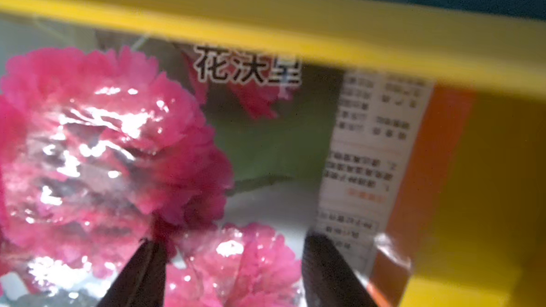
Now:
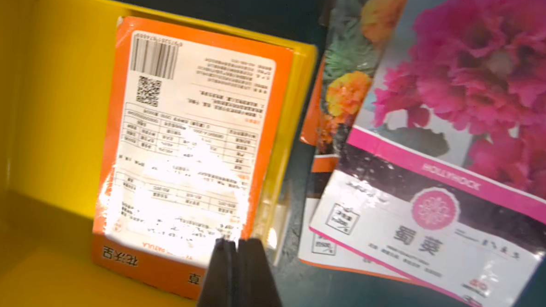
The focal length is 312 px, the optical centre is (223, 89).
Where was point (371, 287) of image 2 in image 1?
out of view
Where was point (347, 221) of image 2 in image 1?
out of view
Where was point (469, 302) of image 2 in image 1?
out of view
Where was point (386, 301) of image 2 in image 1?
out of view
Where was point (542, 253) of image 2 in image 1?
out of view
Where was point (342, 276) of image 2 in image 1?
out of view
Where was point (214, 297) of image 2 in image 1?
on the gripper
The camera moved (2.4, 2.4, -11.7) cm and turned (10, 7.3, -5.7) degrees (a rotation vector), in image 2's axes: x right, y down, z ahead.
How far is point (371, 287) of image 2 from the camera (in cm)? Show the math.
Match in image 1: out of view, so can't triangulate
Depth ≈ 20.2 cm
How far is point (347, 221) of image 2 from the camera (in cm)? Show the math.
Match in image 1: out of view, so can't triangulate
Depth ≈ 19.2 cm
